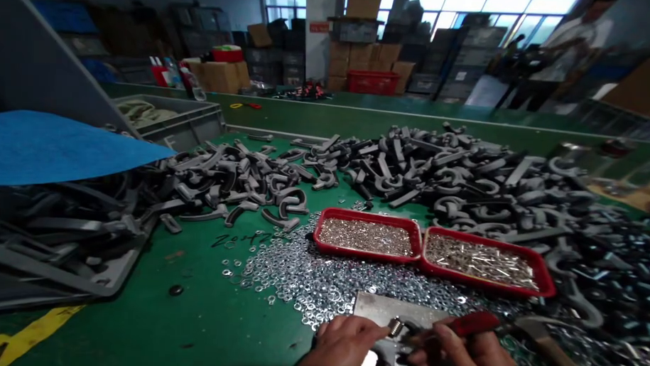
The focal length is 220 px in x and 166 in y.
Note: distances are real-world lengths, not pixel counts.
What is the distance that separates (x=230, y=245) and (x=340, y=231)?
235 millimetres

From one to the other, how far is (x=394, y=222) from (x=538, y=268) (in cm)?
26.0

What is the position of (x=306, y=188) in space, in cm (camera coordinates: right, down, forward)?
(-5.6, 2.6, 65.0)

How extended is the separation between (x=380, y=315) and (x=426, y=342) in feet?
0.276

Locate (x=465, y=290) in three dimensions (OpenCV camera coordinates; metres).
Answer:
(0.249, 0.255, 0.357)

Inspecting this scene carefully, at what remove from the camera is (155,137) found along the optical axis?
741 mm

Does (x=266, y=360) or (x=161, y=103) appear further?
(x=161, y=103)

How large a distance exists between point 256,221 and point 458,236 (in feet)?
1.421

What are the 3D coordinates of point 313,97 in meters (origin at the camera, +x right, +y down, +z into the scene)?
(-0.081, -0.726, 1.628)

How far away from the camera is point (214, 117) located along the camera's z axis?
3.158ft

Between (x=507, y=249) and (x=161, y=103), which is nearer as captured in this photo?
(x=507, y=249)

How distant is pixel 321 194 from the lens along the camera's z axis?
638mm

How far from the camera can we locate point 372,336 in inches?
9.11

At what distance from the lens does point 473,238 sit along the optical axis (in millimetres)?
421

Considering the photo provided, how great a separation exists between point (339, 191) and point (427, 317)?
17.35 inches

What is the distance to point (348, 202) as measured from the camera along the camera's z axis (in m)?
0.601

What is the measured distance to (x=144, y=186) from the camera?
1.529ft

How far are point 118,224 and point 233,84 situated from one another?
66.78 inches

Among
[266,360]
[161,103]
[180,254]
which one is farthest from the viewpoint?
[161,103]

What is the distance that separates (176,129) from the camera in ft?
2.622

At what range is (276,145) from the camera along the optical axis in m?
0.934

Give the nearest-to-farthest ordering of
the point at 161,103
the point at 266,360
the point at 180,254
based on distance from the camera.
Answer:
the point at 266,360 → the point at 180,254 → the point at 161,103
